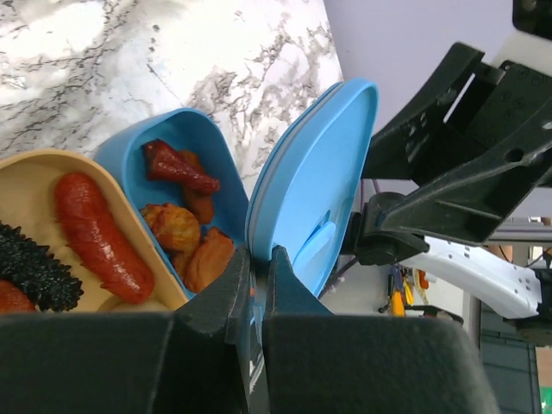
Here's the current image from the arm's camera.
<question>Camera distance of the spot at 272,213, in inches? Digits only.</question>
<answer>4.7</answer>
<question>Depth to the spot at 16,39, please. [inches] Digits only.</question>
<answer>7.6</answer>
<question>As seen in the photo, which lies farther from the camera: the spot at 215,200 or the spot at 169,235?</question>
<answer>spot at 215,200</answer>
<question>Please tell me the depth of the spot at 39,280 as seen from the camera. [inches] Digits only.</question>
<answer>6.9</answer>
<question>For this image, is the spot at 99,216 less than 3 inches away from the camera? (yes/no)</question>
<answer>No.</answer>
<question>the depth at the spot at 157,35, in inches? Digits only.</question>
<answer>10.8</answer>
